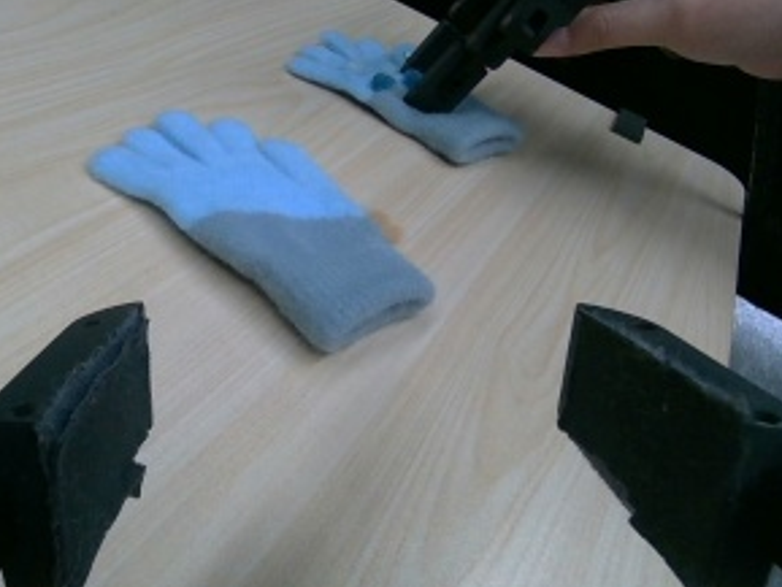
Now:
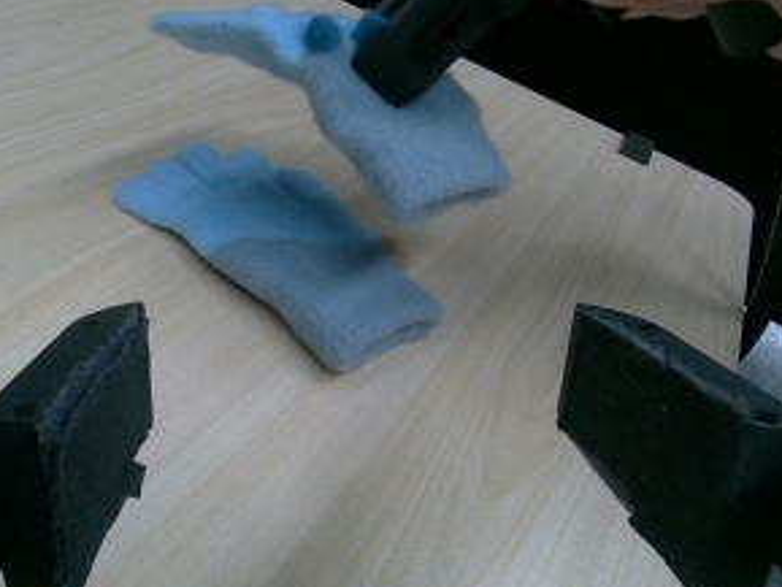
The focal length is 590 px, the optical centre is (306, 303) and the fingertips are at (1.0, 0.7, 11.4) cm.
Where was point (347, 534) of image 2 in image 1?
[334, 523]
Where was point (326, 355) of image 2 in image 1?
[312, 335]
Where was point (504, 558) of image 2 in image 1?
[497, 546]
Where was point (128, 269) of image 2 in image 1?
[103, 242]
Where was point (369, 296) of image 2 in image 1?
[358, 273]
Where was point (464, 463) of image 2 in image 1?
[455, 448]
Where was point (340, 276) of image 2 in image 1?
[328, 253]
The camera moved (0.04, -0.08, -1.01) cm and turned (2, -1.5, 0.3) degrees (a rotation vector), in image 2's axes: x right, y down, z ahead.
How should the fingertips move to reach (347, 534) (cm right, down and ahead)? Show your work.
Same point in image 1: (334, 523)
Lens distortion: small
With the camera's turn undone = (334, 523) rotated by (-2, 1.5, -0.3) degrees = (351, 547)
Shift in y = 547 - 534 = 13 px
Pixels from centre = 547 - 303 = 244 px
Depth = (focal length * move down - pixels from centre * move ahead) / shift = (590 * (-0.08) - 244 * (-1.01)) / 13 = (-47.2 - (-246.44)) / 13 = 199.24 / 13 = 15.3 cm
Right of the camera = (x - centre x) * depth / focal length = (347 - 306) * 15.3 / 590 = 1.1 cm
Down from the camera = (y - centre y) * depth / focal length = (534 - 303) * 15.3 / 590 = 6.0 cm
Offset = (right, down, depth) - fingertips = (1.1, 6.0, 15.3) - (1.0, 0.7, 11.4) = (0.1, 5.3, 3.9) cm
Between the fingers? no
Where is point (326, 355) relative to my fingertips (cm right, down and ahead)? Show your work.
Same point in image 1: (312, 335)
Lens distortion: small
With the camera's turn undone = (312, 335) rotated by (-2, 1.5, -0.3) degrees = (328, 356)
Shift in x = 328 - 326 = 2 px, too small to triangulate
Depth ≈ 19.1 cm
Right of the camera = (x - centre x) * depth / focal length = (326 - 306) * 19.1 / 590 = 0.6 cm
Down from the camera = (y - centre y) * depth / focal length = (355 - 303) * 19.1 / 590 = 1.7 cm
Offset = (right, down, depth) - fingertips = (0.6, 1.7, 19.1) - (1.0, 0.7, 11.4) = (-0.4, 1.0, 7.7) cm
Between the fingers? no
